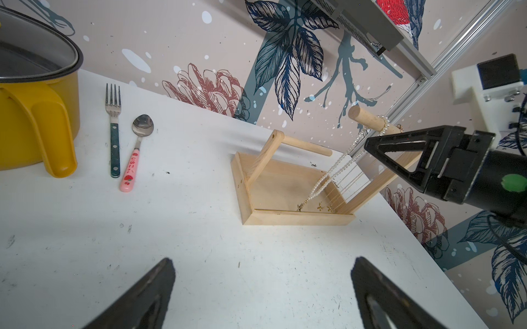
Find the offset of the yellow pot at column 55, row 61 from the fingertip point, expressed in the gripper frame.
24.1 cm left, 8.8 cm up and 18.0 cm forward.
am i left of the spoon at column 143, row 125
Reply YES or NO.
NO
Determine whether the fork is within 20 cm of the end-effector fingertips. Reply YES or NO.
NO
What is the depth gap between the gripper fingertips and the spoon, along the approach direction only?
Looks like 29.1 cm.
